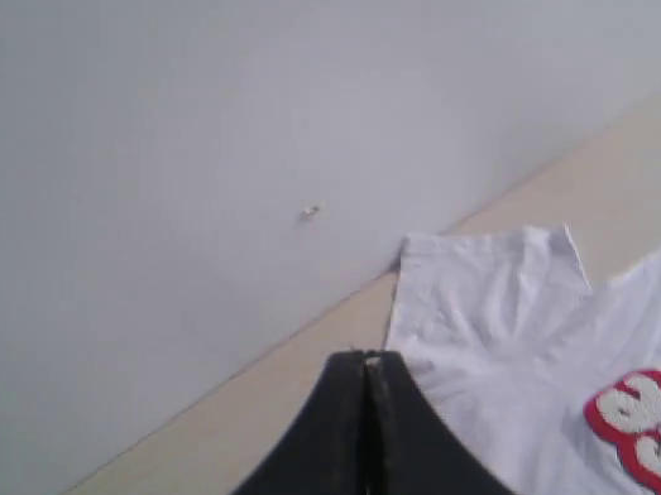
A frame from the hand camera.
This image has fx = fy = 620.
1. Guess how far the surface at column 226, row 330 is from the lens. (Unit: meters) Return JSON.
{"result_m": 0.591}
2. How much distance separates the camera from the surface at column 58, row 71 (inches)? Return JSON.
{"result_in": 15.2}
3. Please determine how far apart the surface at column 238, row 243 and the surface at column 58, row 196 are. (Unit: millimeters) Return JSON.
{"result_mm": 148}
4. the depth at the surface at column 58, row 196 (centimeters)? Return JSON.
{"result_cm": 43.7}
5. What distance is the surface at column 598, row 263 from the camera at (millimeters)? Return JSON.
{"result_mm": 544}
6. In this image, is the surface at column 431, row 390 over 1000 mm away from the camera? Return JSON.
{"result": false}
